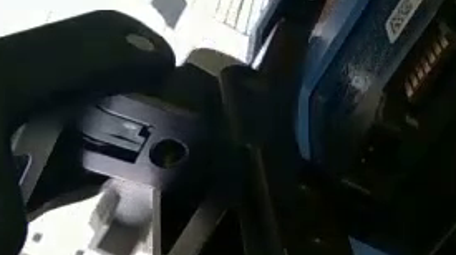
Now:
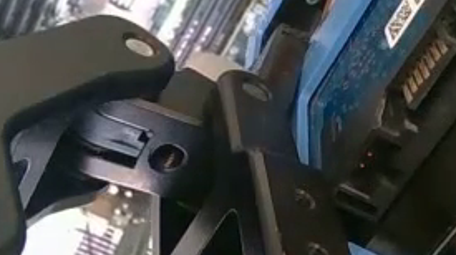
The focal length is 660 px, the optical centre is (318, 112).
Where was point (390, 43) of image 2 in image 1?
moved
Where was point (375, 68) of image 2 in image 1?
moved
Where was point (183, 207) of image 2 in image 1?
on the gripper
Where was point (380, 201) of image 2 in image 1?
moved
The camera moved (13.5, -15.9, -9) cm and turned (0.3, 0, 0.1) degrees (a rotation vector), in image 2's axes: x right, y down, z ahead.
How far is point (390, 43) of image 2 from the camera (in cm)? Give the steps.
In image 1: it moved, so can't triangulate
Estimated depth ≈ 10.9 cm
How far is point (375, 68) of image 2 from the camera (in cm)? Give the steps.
In image 1: it moved, so can't triangulate
Estimated depth ≈ 11.1 cm
